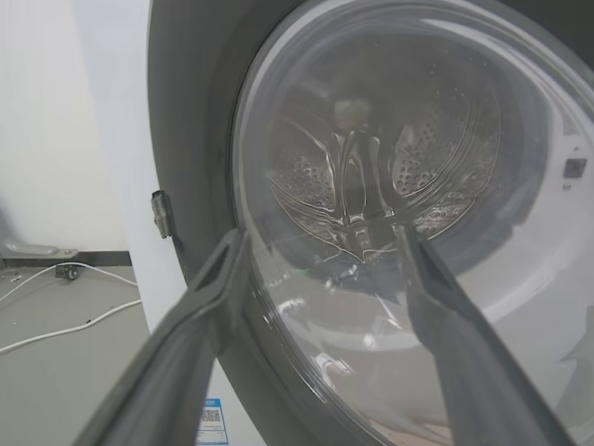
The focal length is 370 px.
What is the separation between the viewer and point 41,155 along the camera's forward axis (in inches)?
41.02

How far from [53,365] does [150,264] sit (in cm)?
58.4

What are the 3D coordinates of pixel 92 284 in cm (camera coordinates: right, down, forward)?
(-57.8, 17.6, 111.0)

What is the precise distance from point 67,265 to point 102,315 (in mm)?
275

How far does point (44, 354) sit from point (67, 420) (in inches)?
8.62

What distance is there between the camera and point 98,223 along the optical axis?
1.124 m

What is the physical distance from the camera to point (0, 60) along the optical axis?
0.937 meters

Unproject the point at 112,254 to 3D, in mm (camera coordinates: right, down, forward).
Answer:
(-553, 95, 1172)

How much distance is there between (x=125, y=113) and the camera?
1.240 ft

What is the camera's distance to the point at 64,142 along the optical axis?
101.9 centimetres

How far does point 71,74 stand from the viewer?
0.938 meters

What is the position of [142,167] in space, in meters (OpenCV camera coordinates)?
(-0.159, -0.057, 0.399)

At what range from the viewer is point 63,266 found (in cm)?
115.0

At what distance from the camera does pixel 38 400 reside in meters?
0.760

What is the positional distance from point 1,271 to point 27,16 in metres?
0.740

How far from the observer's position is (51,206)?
110.9cm
